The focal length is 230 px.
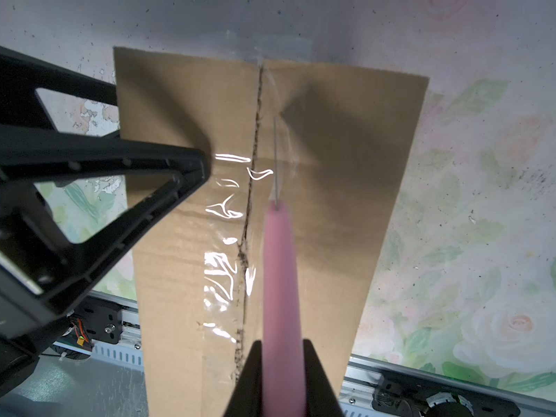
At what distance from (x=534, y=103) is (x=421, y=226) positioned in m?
0.149

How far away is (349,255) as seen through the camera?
117 millimetres

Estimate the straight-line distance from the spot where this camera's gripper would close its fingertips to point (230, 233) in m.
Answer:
0.057

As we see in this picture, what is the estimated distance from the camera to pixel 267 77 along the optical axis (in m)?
0.100

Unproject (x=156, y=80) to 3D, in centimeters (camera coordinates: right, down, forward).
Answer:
(-5.5, -5.4, 10.9)

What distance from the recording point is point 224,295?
133 mm

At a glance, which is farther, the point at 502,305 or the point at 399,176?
the point at 502,305

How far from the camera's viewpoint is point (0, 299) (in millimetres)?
75

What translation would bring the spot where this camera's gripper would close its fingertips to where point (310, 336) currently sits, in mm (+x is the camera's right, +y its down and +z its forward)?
(19, 15, 41)

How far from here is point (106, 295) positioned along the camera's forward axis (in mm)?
356

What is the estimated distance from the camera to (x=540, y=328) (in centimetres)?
29.8

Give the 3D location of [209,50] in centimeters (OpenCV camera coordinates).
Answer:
(-7.1, -15.2, 25.0)

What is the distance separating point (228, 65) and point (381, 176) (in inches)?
3.14

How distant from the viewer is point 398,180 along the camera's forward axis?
0.105 metres

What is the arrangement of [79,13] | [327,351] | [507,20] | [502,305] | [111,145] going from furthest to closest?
1. [502,305]
2. [79,13]
3. [507,20]
4. [327,351]
5. [111,145]

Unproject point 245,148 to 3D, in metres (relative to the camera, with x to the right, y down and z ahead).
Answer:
(-0.015, -0.025, 0.110)

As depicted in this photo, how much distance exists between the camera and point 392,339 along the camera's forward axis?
1.064 ft

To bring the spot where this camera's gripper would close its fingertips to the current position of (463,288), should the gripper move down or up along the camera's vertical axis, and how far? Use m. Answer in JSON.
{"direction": "down", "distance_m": 0.041}

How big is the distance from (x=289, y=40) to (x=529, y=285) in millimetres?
388

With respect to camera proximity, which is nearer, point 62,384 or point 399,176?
point 399,176

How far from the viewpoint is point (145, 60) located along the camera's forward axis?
0.107 m

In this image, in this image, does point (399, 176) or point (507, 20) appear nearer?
point (399, 176)

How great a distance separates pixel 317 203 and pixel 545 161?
0.296 m

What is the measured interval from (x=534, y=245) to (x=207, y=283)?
0.365 m

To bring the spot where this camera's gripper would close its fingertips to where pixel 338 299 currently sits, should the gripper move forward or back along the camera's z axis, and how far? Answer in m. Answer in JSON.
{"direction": "forward", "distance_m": 0.032}

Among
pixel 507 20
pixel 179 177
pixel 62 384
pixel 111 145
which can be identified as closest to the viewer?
pixel 111 145

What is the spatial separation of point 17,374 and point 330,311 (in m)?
0.385
